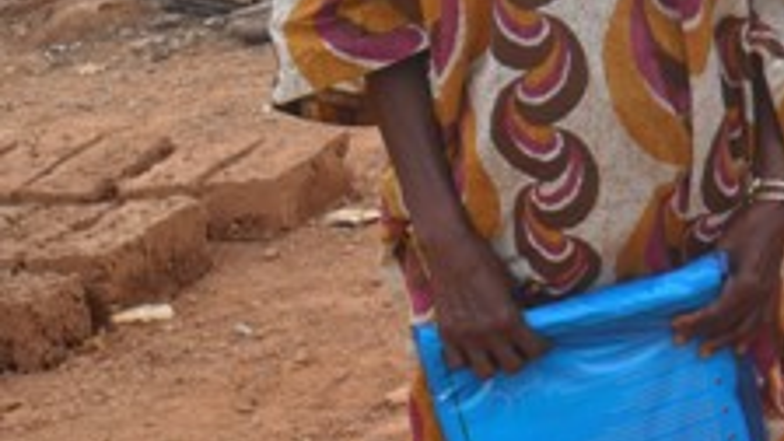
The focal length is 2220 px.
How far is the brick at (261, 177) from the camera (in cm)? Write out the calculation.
Opposite edges: (208, 230), (349, 138)
Physical span ~ 35.0 cm
Apparent span = sqrt((349 - 208)**2 + (230 - 138)**2) = 168 px
Distance from the camera = focal length * physical span / apparent span = 2220 * 35.0 / 168 = 462.5 cm
